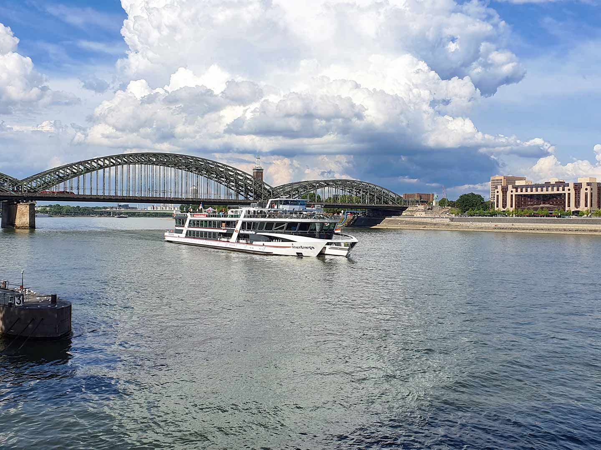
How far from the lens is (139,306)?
1338 inches

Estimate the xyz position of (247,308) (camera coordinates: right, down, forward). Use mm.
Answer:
(-3382, 5334, 33889)

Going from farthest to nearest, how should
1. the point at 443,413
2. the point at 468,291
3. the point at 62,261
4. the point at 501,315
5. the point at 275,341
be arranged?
the point at 62,261, the point at 468,291, the point at 501,315, the point at 275,341, the point at 443,413

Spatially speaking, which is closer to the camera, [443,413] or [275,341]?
[443,413]

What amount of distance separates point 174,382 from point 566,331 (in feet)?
67.4

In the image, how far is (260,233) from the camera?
70.1 m

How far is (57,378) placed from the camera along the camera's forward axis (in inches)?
793

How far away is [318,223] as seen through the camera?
2671 inches

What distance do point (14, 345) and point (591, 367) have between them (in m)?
25.1

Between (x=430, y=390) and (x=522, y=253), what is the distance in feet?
202

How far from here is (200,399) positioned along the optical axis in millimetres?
18419

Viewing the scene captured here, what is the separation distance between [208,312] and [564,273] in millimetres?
37334

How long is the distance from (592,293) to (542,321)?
1269cm

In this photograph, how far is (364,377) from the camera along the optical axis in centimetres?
2077

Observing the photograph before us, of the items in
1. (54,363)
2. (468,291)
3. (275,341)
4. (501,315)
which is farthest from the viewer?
(468,291)

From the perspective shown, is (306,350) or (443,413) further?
(306,350)

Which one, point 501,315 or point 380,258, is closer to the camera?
point 501,315

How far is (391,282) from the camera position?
45528 mm

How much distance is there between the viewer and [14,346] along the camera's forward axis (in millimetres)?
23803

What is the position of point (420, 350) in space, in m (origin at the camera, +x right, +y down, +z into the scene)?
(5.57, 5.83, 24.60)

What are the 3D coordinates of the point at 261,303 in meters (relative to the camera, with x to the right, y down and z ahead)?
(-2.60, 5.29, 35.54)

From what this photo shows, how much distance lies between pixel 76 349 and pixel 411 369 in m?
14.7

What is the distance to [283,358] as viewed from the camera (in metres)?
23.1
